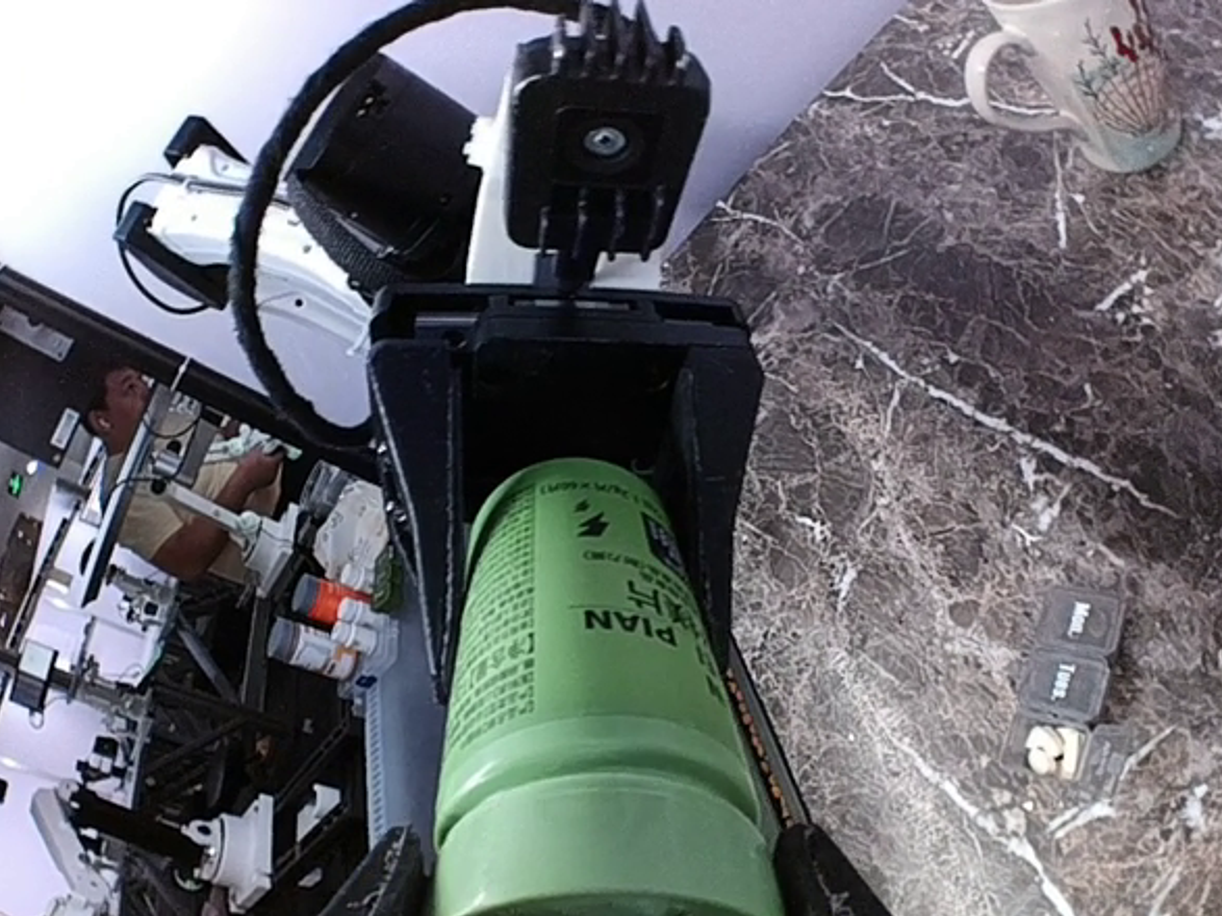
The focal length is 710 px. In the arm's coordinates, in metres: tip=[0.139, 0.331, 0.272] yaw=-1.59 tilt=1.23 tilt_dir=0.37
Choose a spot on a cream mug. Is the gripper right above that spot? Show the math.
Cream mug: at (1093, 53)
Where the gripper would land: (602, 862)
Offset right in the image: about 0.197 m
Offset up in the image: about 0.327 m
Image right, in the arm's axes = (cos(yaw), sin(yaw)) = (cos(-1.59), sin(-1.59)) = (-0.019, -1.000)
Image up, in the arm's axes = (-sin(yaw), cos(yaw)) = (1.000, -0.019)
Move = offset right * image right + offset up * image up = 0.197 * (-0.019, -1.000) + 0.327 * (1.000, -0.019) = (0.323, -0.203) m
Goal = tip + move = (0.139, 0.331) + (0.323, -0.203) = (0.462, 0.128) m
Length of the move = sqrt(0.323^2 + (-0.203)^2) = 0.381 m
Lined up (within 0.02 m)? 0.381 >= 0.02, so no
